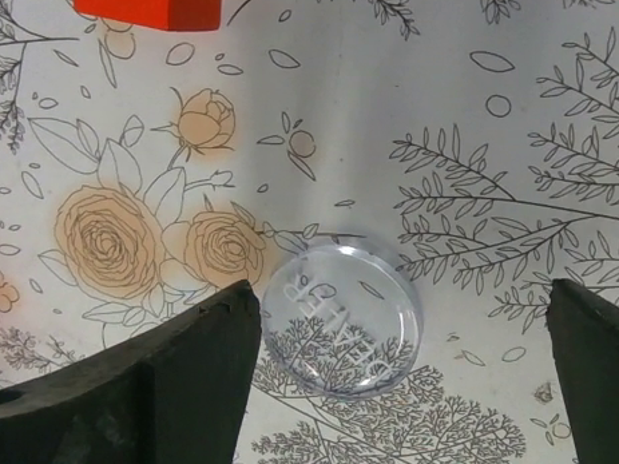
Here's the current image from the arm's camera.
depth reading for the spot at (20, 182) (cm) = 20.4
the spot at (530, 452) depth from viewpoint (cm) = 17.3
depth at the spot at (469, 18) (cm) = 13.9
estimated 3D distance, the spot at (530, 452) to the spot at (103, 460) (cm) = 14.0
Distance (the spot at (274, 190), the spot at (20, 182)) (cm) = 8.8
